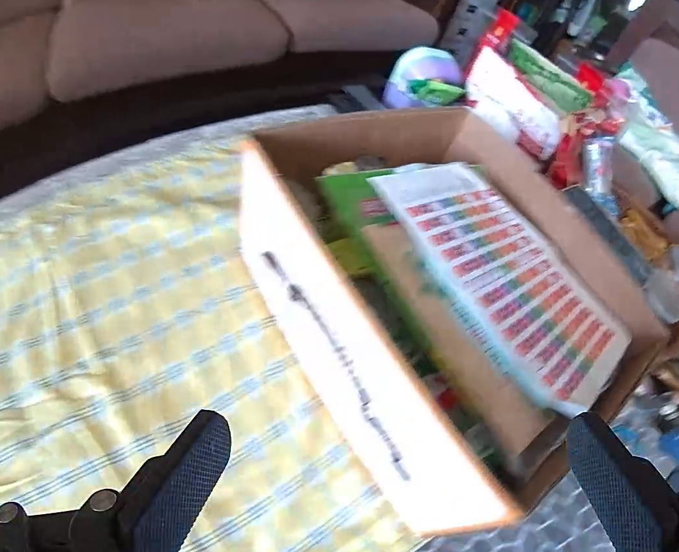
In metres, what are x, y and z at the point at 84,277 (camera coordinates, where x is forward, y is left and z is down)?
(0.370, 0.276, -0.003)

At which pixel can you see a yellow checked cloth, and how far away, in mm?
[75, 298], 354 mm

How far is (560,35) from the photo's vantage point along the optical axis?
235.1 centimetres

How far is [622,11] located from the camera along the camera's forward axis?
2.210 meters

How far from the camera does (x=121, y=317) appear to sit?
359 millimetres

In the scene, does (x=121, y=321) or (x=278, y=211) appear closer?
(x=278, y=211)

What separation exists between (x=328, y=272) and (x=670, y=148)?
1.478 metres

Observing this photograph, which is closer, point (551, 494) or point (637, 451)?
point (551, 494)

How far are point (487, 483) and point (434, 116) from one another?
14.74 inches

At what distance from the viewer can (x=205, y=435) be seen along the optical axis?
96 mm

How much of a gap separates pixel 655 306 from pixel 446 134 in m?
0.373

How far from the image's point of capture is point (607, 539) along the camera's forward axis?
1.003 feet

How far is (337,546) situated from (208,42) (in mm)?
1036

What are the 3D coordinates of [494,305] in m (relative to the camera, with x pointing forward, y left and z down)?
(0.296, -0.120, 0.023)

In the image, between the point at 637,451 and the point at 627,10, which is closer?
the point at 637,451

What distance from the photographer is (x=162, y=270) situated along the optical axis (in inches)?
15.80

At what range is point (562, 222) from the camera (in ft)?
1.234

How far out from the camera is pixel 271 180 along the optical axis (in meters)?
0.293
